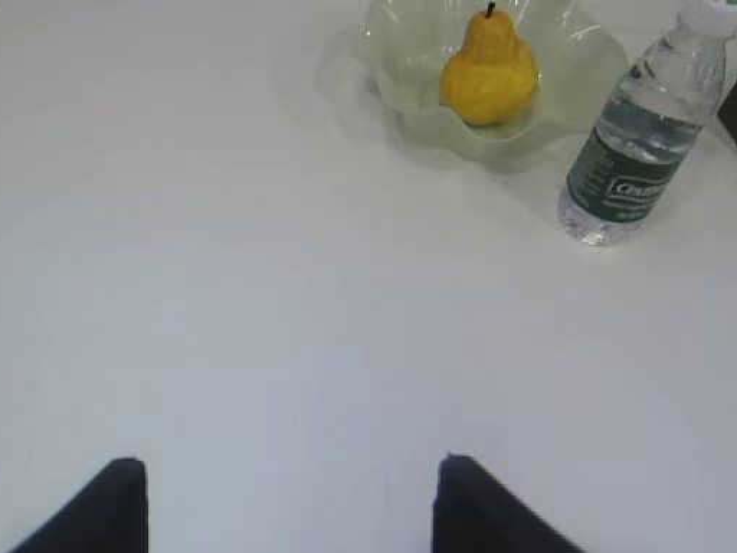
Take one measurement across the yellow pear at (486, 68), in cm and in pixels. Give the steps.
Real size ~ 7.0 cm
Edge pixels: (462, 46), (527, 105)
Size in pixels = sqrt((527 - 462)**2 + (105 - 46)**2) = 88 px
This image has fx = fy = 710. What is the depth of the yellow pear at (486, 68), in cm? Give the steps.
Depth = focal length * real size / size in pixels = 710 * 7.0 / 88 = 56.5 cm
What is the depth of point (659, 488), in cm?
40.4
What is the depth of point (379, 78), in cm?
55.2
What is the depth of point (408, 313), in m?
0.470
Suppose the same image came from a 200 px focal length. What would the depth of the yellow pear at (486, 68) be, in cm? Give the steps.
Depth = focal length * real size / size in pixels = 200 * 7.0 / 88 = 15.9 cm
